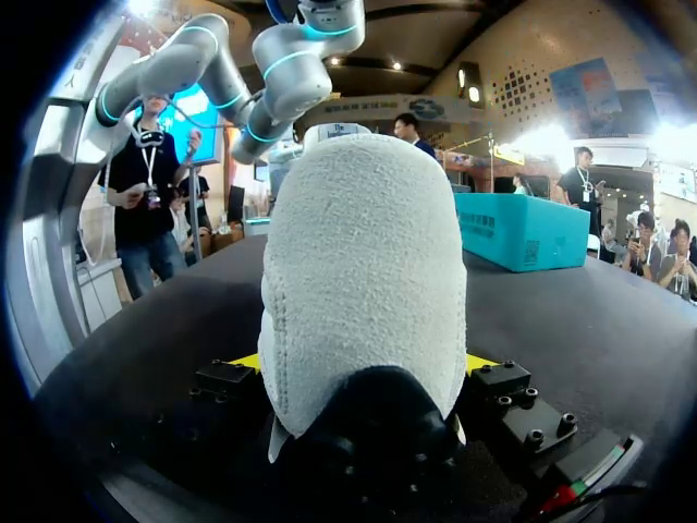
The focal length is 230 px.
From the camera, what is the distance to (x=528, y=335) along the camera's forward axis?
173 mm

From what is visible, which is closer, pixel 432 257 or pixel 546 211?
pixel 432 257

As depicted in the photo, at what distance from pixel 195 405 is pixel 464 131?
701.9 centimetres

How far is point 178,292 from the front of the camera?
0.865 ft

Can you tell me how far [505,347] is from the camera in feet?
0.53

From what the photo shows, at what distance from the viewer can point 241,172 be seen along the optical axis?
4.18m

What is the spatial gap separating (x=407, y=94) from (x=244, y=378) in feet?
24.13

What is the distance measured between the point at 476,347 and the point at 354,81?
7433 mm

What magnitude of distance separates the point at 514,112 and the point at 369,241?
6.76 meters

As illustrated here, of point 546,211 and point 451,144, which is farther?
point 451,144

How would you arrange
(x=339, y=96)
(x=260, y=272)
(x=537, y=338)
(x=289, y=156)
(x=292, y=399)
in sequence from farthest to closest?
1. (x=339, y=96)
2. (x=289, y=156)
3. (x=260, y=272)
4. (x=537, y=338)
5. (x=292, y=399)

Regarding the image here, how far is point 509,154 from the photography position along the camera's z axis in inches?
181.12

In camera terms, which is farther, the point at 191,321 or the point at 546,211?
the point at 546,211

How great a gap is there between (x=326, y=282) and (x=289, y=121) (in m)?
0.41

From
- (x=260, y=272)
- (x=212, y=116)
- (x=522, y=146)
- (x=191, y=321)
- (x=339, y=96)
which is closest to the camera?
(x=191, y=321)

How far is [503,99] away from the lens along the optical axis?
3.98 metres

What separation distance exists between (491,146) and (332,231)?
662.4 cm

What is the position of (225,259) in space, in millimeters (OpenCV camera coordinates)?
(-309, -19, 448)

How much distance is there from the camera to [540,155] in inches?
151.64

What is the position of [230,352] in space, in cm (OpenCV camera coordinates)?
(-11.0, 7.0, 15.7)

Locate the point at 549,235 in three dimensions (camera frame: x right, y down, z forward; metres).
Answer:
(0.364, -0.063, 0.338)

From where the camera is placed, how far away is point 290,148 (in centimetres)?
145.6

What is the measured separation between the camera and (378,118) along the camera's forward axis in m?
5.51
